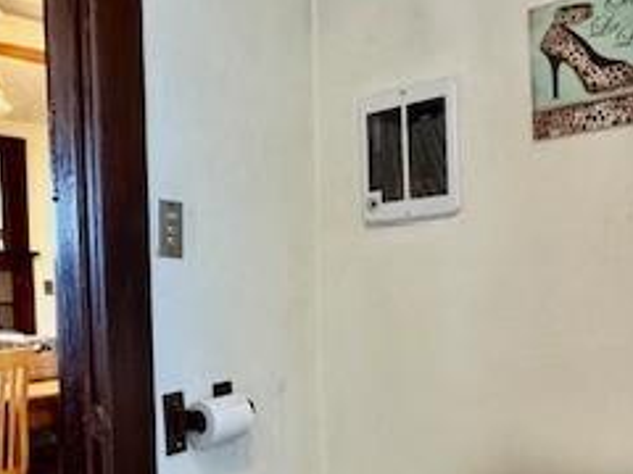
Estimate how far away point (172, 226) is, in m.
1.424
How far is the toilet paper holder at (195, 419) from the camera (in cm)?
144.5
